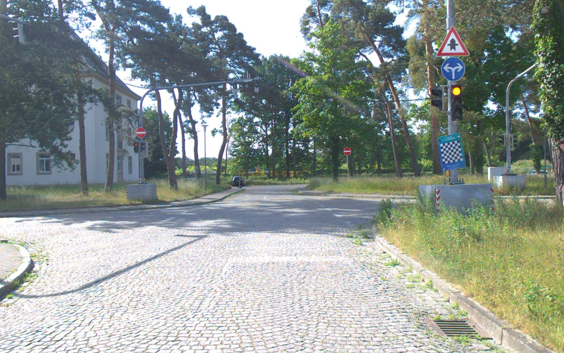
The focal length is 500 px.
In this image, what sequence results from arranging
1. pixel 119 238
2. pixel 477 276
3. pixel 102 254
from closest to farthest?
1. pixel 477 276
2. pixel 102 254
3. pixel 119 238

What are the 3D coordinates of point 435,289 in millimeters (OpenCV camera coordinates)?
(2127, 1490, 6856)

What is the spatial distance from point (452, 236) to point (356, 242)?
324cm

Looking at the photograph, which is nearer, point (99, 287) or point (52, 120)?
point (99, 287)

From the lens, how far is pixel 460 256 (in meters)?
7.56

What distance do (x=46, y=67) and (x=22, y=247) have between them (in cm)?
1613

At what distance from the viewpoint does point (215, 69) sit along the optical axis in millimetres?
33349

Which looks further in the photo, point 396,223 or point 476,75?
point 476,75

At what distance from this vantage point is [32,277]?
28.2ft

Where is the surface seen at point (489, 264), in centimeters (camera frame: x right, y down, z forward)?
(284, 115, 679)

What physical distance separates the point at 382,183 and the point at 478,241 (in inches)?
1060

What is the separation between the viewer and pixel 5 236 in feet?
49.8

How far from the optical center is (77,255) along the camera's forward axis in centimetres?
1110

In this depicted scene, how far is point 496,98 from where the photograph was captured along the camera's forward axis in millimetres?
40884

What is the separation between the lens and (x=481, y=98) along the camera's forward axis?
142 ft

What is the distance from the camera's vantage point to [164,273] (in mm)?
8014

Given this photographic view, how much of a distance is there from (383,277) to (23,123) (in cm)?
2123

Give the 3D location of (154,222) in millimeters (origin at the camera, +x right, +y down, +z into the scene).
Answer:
(-4444, 1513, 17346)

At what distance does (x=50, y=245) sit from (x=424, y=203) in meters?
9.65

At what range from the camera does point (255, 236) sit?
12.4 m

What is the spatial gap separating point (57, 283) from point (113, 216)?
12.8 meters

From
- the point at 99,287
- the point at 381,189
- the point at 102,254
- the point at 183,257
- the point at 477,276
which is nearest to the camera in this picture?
the point at 477,276

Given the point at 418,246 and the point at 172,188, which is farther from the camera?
the point at 172,188
